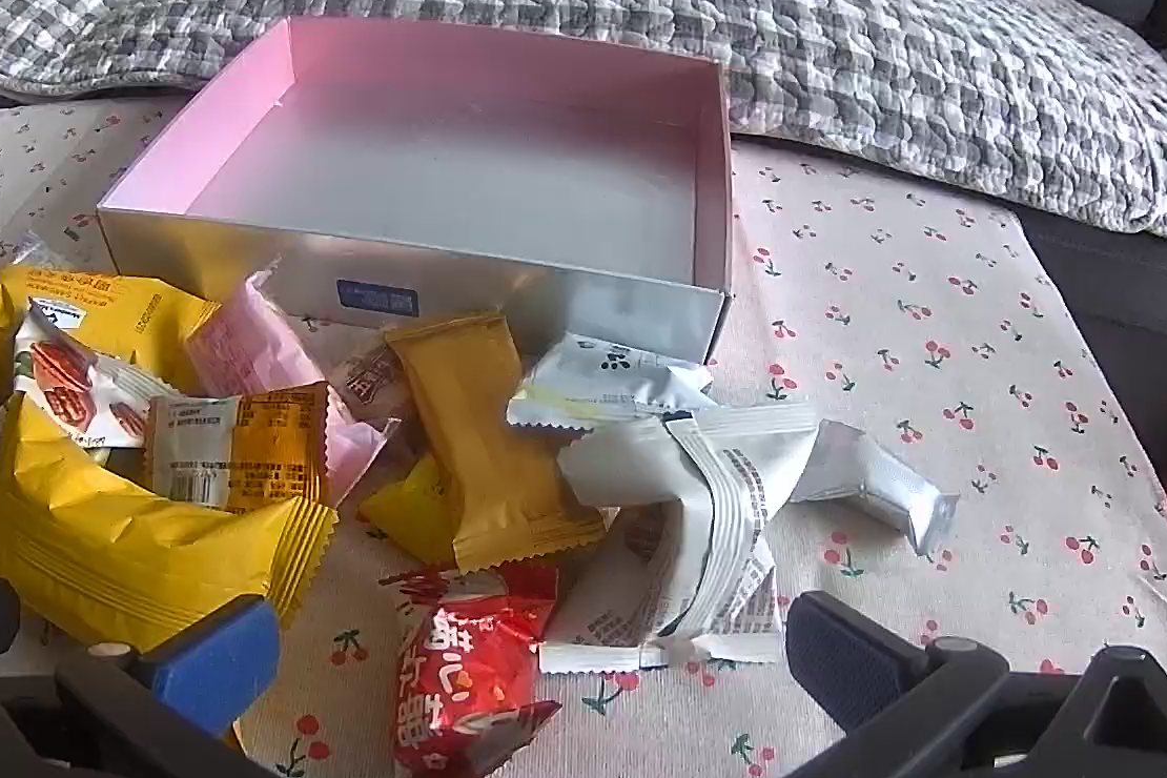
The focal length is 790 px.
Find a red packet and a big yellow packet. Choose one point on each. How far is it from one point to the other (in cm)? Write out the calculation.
Red packet: pixel (471, 712), depth ≈ 17.2 cm
Big yellow packet: pixel (108, 559), depth ≈ 16.9 cm
Gap in the image plane ≈ 9.5 cm
Depth gap = 17.2 − 16.9 = 0.3 cm
Total distance = √(gap in the image plane² + depth gap²) = √(9.5² + 0.3²) = 9.5 cm
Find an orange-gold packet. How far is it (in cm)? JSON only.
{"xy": [506, 493], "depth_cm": 20.9}
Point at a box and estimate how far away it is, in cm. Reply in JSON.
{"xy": [412, 170], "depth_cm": 37.0}
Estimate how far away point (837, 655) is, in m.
0.107
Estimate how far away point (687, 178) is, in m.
0.380
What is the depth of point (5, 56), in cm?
43.8
